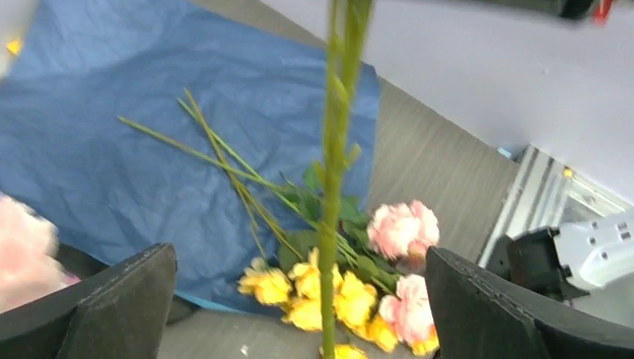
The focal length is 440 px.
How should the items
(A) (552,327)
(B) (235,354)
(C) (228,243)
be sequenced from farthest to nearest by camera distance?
(C) (228,243)
(B) (235,354)
(A) (552,327)

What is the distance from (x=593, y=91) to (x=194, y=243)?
0.62 metres

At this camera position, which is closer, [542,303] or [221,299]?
[542,303]

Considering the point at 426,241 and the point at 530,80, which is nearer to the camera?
the point at 426,241

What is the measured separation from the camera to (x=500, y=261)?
0.61 meters

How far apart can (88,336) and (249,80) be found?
65.1 centimetres

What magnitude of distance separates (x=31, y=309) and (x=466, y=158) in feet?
2.37

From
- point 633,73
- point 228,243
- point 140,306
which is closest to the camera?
point 140,306

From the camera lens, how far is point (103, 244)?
473 mm

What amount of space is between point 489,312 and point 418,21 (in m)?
0.72

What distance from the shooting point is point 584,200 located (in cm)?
74.3

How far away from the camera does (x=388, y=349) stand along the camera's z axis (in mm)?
512

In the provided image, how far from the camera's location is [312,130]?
0.67m

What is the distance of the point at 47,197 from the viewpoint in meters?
0.50

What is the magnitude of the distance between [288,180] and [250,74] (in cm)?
20.6

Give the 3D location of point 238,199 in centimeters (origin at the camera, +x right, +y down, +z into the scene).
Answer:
(-10.6, 2.7, 59.0)

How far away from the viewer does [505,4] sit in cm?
12.9

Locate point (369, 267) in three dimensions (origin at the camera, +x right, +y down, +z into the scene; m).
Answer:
(0.064, 0.108, 0.536)

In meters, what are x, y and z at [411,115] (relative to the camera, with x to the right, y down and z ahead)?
(0.162, -0.110, 0.764)

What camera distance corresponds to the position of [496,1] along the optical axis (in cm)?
12.9

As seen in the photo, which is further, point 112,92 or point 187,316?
point 112,92

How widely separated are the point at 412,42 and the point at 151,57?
436mm

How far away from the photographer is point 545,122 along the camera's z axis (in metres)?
0.74
